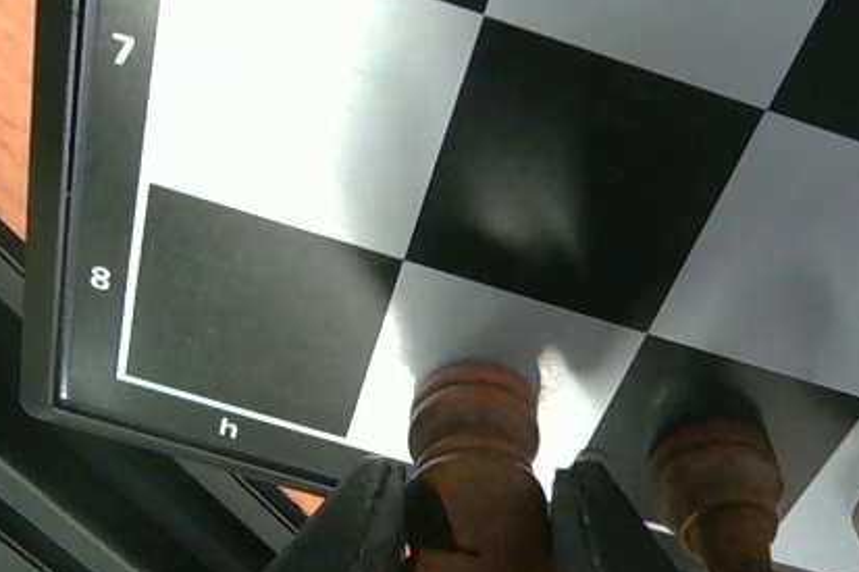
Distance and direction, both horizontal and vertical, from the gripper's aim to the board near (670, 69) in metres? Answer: Just 0.019 meters right and 0.049 meters up.
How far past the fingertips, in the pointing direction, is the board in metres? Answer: Roughly 0.012 meters ahead of the tips.
